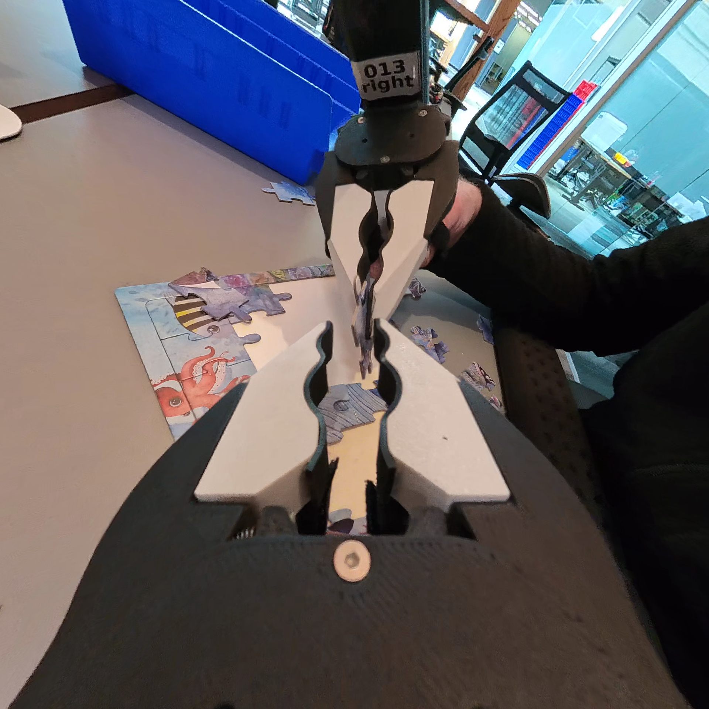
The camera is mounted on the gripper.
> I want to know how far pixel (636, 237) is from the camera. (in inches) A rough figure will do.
141 inches
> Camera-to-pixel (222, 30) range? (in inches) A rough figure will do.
11 inches
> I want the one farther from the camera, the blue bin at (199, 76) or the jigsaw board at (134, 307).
The blue bin
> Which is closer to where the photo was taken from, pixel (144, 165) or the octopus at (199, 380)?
The octopus at (199, 380)
